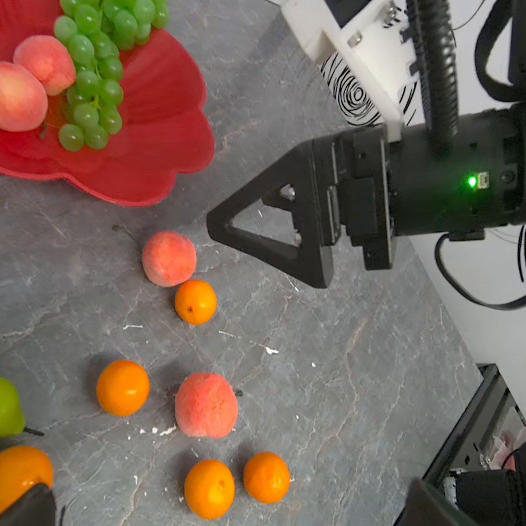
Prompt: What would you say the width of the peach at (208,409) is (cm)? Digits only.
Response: 4.1

